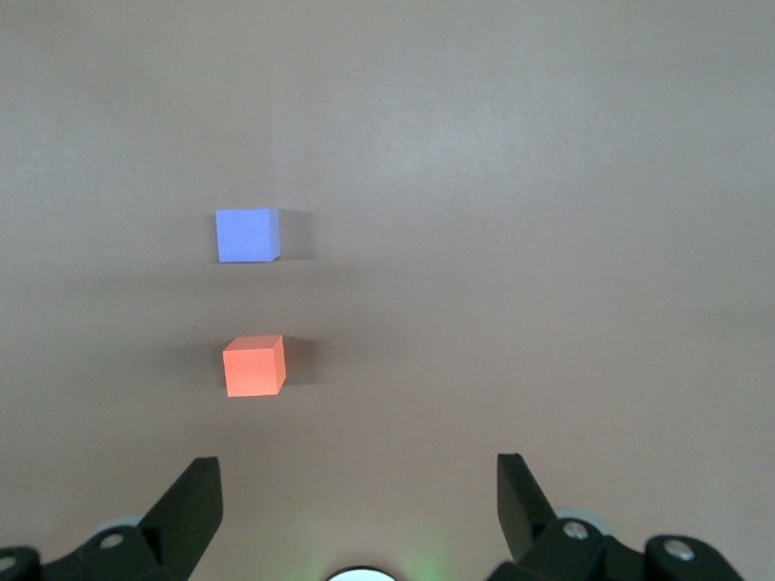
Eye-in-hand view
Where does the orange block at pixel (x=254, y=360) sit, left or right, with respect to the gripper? left
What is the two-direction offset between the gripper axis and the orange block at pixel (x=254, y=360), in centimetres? 15.1 left; 7.0 down
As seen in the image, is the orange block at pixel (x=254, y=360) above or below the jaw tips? above
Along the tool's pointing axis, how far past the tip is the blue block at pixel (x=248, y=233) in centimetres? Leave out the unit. 38.9
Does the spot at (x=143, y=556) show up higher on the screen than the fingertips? no
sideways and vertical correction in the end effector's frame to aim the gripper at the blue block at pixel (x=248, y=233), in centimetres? 14.9 left; 8.4 up
